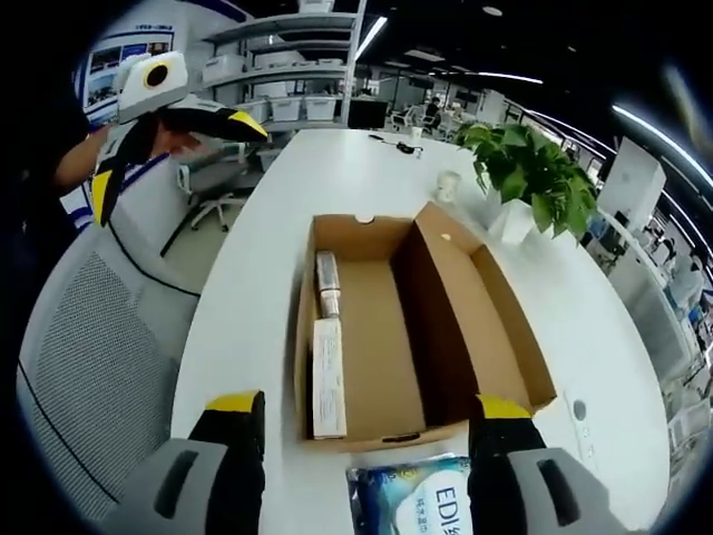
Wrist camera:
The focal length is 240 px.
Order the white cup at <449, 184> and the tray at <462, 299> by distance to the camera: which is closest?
The tray.
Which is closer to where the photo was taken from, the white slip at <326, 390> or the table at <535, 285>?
The white slip.
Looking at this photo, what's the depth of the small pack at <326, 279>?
0.32 m.
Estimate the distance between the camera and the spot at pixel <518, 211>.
0.44 m.
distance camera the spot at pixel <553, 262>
0.51 m.
